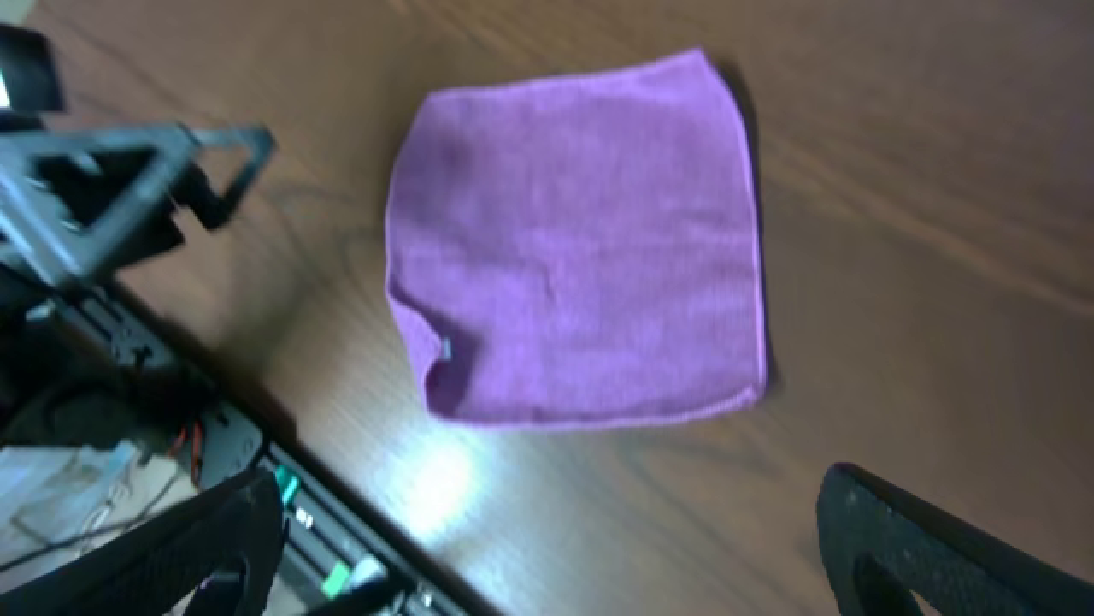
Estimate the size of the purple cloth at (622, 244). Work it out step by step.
Physical span ≈ 30.2 cm
Edges: (387, 280), (756, 225)
Span in the image = √((756 - 387)² + (280 - 225)²) = 373 px
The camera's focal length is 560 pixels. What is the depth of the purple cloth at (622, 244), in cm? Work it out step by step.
Distance from the camera = focal length · physical span / span in the image = 560 · 30.2 / 373 = 45.3 cm
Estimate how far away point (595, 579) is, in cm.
39.4
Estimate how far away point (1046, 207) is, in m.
0.364
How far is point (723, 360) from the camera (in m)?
0.397
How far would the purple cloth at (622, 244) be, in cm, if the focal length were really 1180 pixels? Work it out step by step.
Distance from the camera = focal length · physical span / span in the image = 1180 · 30.2 / 373 = 95.5 cm
